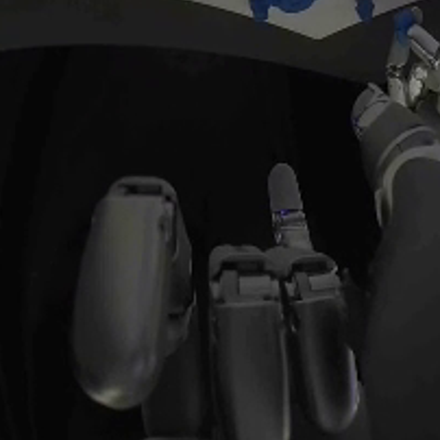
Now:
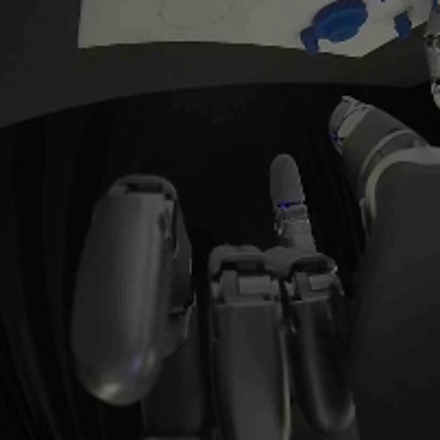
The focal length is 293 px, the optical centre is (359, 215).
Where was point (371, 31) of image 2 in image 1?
[329, 9]
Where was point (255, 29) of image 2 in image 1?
out of view
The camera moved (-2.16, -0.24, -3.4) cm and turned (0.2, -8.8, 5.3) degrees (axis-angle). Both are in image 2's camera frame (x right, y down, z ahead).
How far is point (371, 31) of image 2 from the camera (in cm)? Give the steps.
In image 1: (329, 9)
Lens distortion: too large to triangulate
Estimated depth ≈ 37.5 cm
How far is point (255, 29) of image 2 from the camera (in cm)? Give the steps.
In image 1: out of view, so can't triangulate
Estimated depth ≈ 26.2 cm
